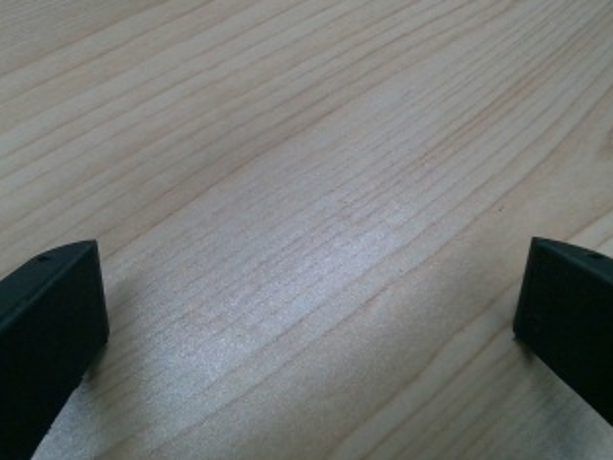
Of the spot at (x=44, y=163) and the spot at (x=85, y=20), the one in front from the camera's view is the spot at (x=44, y=163).
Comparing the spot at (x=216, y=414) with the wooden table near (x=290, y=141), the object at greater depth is the wooden table near (x=290, y=141).
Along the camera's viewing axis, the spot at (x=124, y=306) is 125mm out.
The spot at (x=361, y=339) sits 127mm from the camera.
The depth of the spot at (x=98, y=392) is 102mm.
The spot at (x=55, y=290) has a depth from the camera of 72mm.
